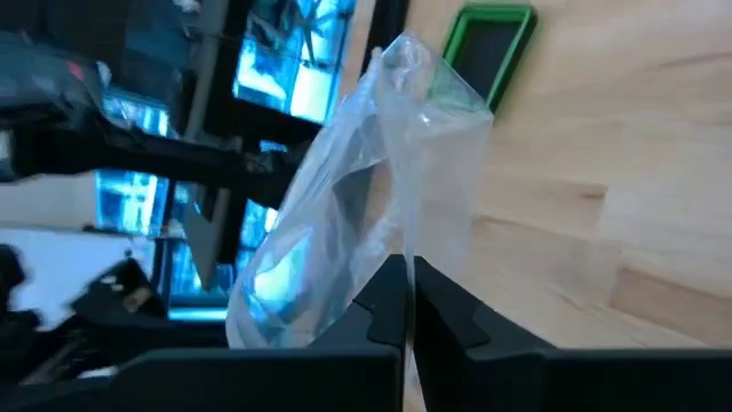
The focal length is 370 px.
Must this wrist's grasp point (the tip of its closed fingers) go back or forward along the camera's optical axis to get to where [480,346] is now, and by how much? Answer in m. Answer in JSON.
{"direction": "back", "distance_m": 0.051}

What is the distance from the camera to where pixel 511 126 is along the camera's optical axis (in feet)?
1.20

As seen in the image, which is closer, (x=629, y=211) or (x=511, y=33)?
(x=629, y=211)

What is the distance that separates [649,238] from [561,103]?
0.445 ft

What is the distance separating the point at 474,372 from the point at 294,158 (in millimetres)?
492

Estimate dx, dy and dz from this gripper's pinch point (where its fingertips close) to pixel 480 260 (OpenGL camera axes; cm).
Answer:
(10.1, -3.4, -26.5)

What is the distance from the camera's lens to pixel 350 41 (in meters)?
0.70

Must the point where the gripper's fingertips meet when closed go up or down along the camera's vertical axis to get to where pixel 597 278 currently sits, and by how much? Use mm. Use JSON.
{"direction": "down", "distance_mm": 35}

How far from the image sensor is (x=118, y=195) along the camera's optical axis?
2986 millimetres

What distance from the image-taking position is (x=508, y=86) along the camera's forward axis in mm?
376

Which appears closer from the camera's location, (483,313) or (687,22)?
(483,313)

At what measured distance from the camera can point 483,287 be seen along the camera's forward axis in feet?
1.20

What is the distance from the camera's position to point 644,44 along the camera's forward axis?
27.4 cm

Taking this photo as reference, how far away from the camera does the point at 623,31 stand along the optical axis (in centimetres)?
28.8

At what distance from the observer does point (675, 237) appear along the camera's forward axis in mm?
241

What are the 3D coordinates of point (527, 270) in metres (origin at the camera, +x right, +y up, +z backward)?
(0.140, -0.056, -0.328)

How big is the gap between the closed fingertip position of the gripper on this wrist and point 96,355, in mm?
234

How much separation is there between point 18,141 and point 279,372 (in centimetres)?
47.8

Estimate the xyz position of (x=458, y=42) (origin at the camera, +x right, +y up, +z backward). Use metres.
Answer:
(0.104, 0.196, -0.438)

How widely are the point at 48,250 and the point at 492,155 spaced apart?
3.56 m

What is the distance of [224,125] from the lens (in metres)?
0.83

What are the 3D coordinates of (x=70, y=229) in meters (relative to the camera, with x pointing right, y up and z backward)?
(-2.393, -0.171, -2.919)

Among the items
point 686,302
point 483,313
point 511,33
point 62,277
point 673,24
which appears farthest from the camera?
point 62,277

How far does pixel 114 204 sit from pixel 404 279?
140.64 inches

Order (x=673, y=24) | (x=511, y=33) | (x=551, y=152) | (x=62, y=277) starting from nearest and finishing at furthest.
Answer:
(x=673, y=24)
(x=551, y=152)
(x=511, y=33)
(x=62, y=277)

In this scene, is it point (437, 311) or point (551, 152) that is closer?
point (437, 311)

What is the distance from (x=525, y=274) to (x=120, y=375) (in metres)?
0.34
